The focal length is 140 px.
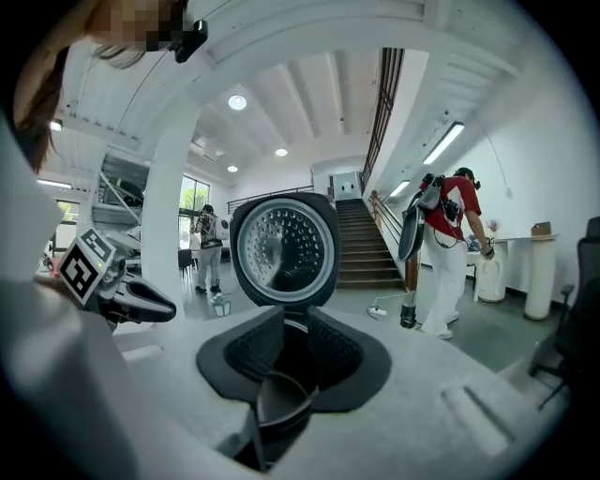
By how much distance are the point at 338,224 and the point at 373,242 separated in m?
3.270

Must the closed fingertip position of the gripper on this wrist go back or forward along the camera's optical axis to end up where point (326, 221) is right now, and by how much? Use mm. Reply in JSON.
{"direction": "forward", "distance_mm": 160}

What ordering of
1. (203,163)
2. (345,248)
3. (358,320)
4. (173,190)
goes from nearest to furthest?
1. (358,320)
2. (173,190)
3. (345,248)
4. (203,163)

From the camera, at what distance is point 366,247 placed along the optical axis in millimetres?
2983

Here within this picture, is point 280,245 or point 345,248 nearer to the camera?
point 280,245

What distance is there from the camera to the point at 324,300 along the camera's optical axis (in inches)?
10.71

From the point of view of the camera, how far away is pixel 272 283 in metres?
0.326

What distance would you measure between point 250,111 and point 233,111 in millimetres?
555

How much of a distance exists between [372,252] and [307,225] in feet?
9.795

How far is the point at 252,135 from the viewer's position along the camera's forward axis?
15.593ft

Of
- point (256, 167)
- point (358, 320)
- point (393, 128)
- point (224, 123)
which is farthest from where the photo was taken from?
point (256, 167)

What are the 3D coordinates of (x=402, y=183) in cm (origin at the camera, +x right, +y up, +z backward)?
(267.2, 134.5, -298.4)

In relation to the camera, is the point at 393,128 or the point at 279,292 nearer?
the point at 279,292

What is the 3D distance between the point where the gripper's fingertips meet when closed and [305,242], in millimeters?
195

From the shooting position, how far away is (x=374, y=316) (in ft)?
4.342

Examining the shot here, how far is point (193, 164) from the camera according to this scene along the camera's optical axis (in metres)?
4.859

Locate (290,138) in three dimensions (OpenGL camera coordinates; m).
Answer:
(-0.309, 4.150, -5.287)

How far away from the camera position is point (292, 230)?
0.993 feet

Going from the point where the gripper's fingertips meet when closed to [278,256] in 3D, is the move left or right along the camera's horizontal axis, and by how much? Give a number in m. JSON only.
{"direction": "left", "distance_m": 0.035}

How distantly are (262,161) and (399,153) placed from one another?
19.015ft

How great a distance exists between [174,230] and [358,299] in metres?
2.276

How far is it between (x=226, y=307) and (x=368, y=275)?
2523mm

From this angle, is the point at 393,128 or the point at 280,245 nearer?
the point at 280,245

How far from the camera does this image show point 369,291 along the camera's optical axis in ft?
6.769

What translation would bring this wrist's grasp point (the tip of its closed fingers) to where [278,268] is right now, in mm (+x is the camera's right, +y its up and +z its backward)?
(-36, -22, -213)

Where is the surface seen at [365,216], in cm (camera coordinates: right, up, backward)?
(210.1, 62.4, -411.8)

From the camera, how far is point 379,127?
2473mm
